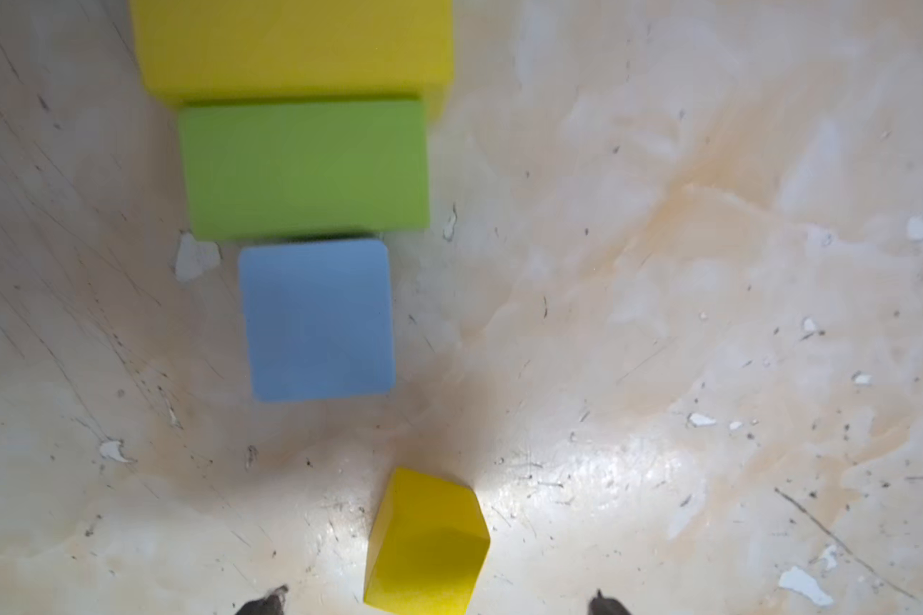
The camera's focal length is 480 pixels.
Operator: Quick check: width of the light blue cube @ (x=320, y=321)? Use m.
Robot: Approximately 0.030 metres.
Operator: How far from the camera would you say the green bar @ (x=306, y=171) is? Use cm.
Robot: It's 9.8 centimetres away.
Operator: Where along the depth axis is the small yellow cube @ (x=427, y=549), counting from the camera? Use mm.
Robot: That's 114 millimetres.
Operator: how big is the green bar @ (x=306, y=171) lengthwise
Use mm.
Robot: 49 millimetres.
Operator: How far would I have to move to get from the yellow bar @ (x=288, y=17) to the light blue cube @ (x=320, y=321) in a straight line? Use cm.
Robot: It's about 5.3 centimetres.
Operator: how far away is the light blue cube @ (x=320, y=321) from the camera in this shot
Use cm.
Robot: The depth is 10.0 centimetres.
